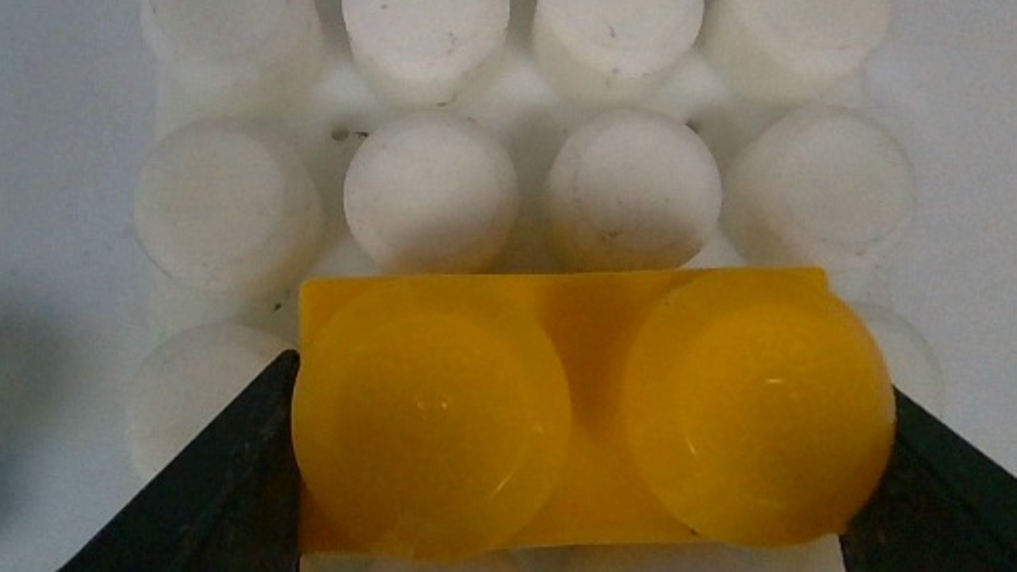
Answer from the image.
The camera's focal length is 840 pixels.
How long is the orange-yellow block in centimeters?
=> 5.5 centimeters
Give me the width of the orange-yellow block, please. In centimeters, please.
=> 2.8 centimeters
